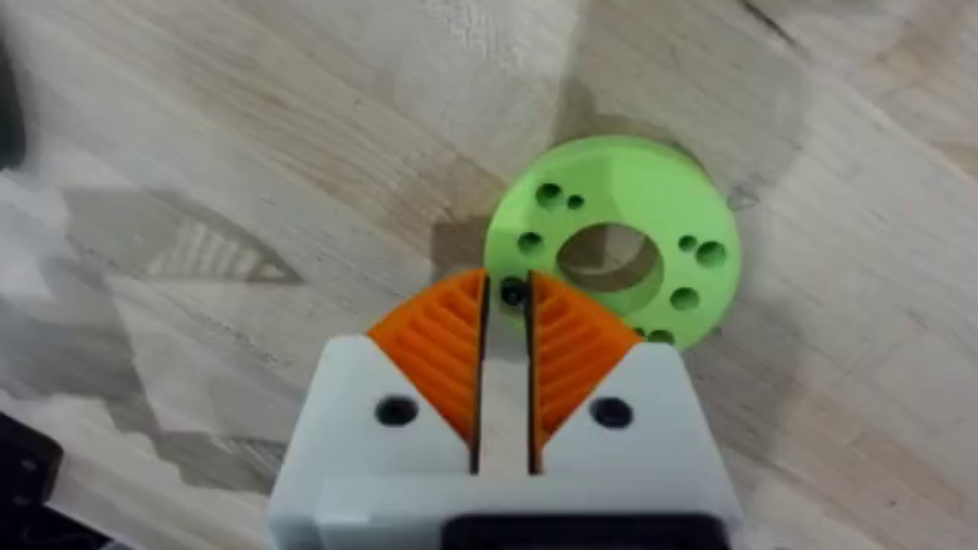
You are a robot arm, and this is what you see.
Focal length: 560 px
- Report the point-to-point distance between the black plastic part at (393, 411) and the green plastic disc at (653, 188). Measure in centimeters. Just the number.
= 11.2
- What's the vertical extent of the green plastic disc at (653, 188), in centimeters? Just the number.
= 2.8
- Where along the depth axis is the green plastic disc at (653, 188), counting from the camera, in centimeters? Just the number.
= 18.2
